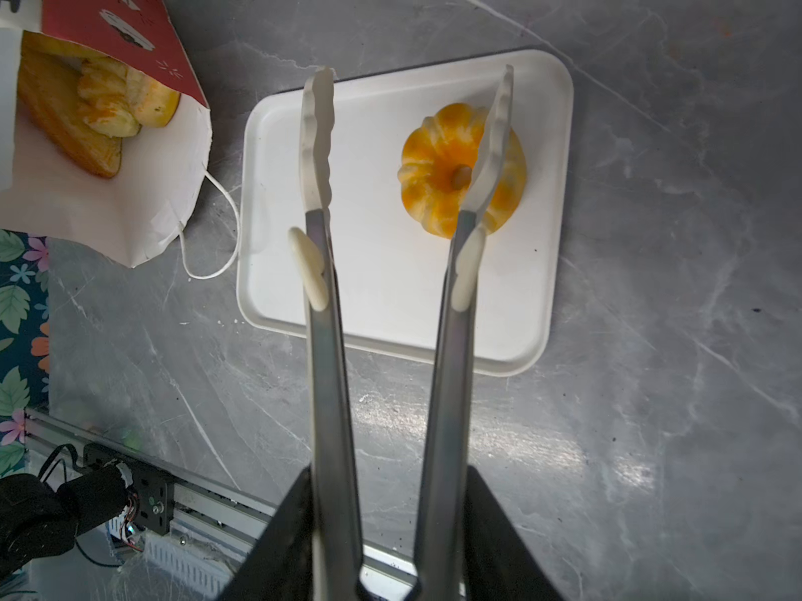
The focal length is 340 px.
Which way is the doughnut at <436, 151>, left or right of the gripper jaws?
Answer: Looks like right.
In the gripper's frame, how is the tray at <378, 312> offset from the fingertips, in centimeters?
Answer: Move 0.5 cm to the left, 6.5 cm down and 20.1 cm forward.
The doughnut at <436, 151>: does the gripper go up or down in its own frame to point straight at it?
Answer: It's up in the gripper's frame.
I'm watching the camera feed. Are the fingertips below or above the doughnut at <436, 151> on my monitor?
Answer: In the photo, the fingertips are below the doughnut at <436, 151>.
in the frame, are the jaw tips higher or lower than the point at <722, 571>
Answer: The jaw tips are higher in the frame.
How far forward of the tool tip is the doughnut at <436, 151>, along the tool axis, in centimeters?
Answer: Approximately 19.2 cm.
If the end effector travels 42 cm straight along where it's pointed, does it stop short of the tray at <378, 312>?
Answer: No.
